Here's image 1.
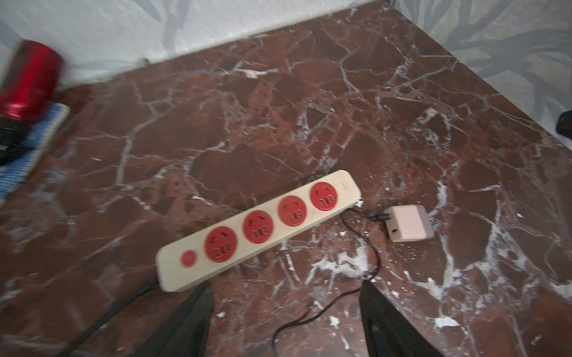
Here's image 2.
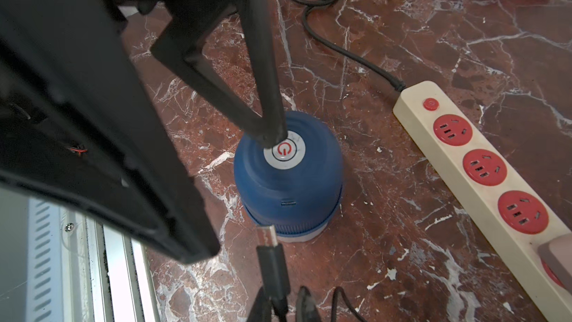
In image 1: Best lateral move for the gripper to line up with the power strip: left.
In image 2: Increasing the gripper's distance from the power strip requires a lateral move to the left.
